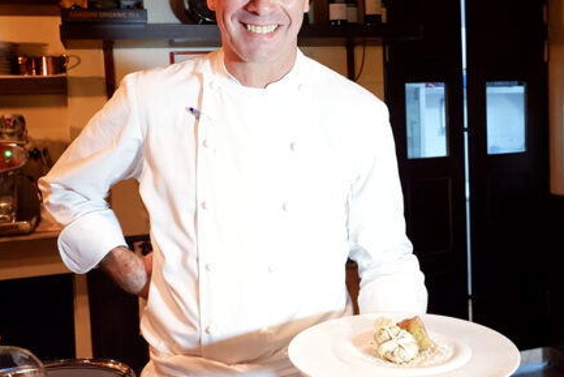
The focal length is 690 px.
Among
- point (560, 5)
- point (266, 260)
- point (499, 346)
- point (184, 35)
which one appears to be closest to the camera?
point (499, 346)

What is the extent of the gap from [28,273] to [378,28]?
1.87 metres

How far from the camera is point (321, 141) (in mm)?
1437

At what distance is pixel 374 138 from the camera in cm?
146

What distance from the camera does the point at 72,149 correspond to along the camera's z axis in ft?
4.88

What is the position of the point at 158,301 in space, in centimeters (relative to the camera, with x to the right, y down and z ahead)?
(-25, 23, 140)

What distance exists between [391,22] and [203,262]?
2083 mm

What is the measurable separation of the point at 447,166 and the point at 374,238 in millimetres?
2291

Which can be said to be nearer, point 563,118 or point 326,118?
point 326,118

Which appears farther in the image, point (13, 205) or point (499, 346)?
point (13, 205)

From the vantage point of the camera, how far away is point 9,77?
285 cm

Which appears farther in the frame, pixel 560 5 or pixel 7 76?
pixel 560 5

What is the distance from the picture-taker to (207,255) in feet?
4.40

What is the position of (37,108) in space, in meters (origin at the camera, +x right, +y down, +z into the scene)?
(-1.10, -0.36, 3.13)

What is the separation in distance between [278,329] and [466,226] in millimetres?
2550

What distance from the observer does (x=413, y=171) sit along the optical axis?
355 centimetres

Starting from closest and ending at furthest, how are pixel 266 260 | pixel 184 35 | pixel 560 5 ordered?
pixel 266 260 < pixel 184 35 < pixel 560 5

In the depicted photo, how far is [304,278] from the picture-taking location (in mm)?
1381

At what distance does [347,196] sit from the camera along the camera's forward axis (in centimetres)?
147

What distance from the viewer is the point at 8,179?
9.22 feet

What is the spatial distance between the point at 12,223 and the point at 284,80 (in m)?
1.67

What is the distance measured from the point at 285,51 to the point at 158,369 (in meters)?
0.69

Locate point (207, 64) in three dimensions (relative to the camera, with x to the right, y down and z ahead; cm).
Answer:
(-16, -27, 148)
